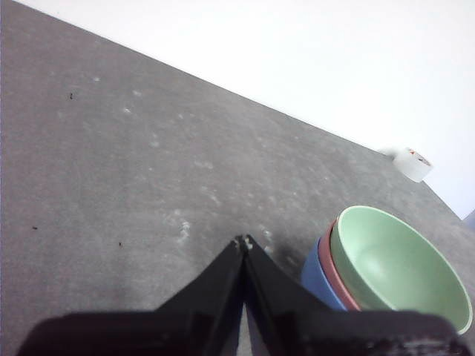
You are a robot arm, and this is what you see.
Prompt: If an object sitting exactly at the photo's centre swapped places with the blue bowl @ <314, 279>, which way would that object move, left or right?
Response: Right

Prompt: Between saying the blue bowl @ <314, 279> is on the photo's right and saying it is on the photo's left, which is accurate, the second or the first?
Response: The first

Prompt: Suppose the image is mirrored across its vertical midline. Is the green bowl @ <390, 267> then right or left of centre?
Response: Left

